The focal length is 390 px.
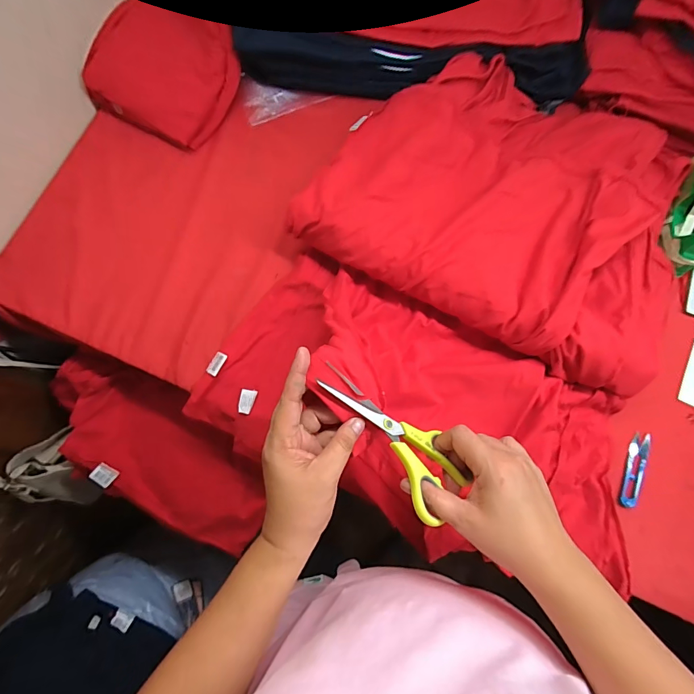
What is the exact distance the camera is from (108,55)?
62.0 cm

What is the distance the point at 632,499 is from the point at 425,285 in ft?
1.320

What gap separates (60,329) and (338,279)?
0.427 meters

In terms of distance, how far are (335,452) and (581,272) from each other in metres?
0.377

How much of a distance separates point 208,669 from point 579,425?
50.7 cm

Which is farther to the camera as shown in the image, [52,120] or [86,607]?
[86,607]

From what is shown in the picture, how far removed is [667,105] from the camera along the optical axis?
1.892 ft

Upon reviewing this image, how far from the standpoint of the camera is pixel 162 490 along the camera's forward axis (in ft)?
2.104

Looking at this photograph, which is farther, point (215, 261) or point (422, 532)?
point (215, 261)

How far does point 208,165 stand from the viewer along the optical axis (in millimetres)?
640

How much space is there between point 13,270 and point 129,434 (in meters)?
0.307

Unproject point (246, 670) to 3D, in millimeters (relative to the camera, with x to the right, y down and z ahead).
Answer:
(-78, 250, 298)

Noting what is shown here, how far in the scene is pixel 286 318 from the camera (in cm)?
57.1

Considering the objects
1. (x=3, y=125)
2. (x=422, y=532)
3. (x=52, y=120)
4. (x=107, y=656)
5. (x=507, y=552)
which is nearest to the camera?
(x=507, y=552)

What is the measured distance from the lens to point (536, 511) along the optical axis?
1.067ft

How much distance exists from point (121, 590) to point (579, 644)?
801mm

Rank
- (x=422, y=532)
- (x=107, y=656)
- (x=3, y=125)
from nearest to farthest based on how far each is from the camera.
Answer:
(x=422, y=532), (x=3, y=125), (x=107, y=656)

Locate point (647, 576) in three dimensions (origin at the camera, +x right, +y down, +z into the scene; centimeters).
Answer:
(39.7, 30.3, 50.9)

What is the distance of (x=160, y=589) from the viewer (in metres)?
0.787

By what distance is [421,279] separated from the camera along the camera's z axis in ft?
1.653

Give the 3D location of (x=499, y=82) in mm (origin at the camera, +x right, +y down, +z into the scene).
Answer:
(237, -412, 599)

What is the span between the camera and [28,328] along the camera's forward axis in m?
0.606
